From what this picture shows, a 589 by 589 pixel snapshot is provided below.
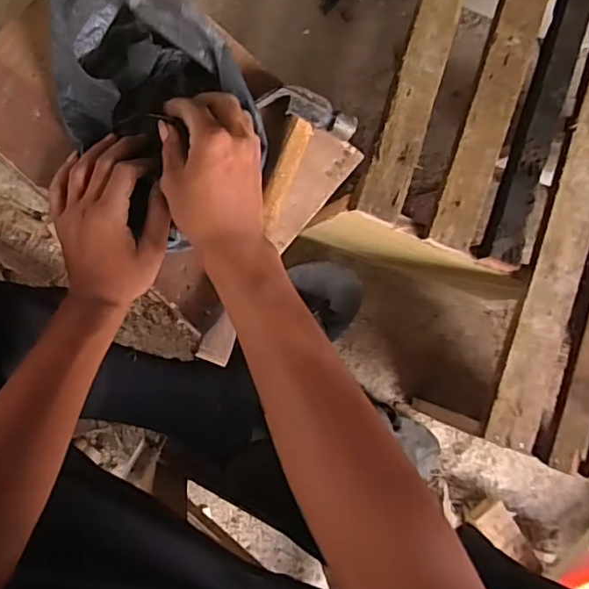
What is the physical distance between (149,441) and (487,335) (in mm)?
459

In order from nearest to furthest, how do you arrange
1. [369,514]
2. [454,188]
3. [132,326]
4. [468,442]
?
1. [369,514]
2. [454,188]
3. [132,326]
4. [468,442]

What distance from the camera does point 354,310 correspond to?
28.30 inches

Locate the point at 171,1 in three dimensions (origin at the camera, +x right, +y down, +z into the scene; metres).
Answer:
(-0.092, -0.220, 0.394)

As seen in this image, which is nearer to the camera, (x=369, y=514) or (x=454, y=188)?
(x=369, y=514)

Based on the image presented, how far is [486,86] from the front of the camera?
1.996 ft

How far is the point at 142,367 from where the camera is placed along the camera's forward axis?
566 millimetres

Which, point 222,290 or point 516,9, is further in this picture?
point 516,9

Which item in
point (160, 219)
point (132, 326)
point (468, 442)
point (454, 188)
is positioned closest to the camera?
point (160, 219)

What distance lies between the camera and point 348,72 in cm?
76.1

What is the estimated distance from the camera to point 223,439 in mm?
618

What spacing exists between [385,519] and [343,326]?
0.40 meters

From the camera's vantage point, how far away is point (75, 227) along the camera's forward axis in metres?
0.43

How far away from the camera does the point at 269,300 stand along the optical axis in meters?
0.38

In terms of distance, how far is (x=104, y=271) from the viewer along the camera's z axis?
0.43 meters

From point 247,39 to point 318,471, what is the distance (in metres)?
0.56

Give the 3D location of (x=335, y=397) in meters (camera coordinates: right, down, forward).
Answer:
(0.022, 0.061, 0.364)

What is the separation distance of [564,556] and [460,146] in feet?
1.85

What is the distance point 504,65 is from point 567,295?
9.73 inches

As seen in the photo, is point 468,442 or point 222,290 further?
point 468,442

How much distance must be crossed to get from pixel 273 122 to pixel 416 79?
176 millimetres

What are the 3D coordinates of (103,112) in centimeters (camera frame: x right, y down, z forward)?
(-16.5, -15.7, 45.2)

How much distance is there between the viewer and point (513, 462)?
813 millimetres
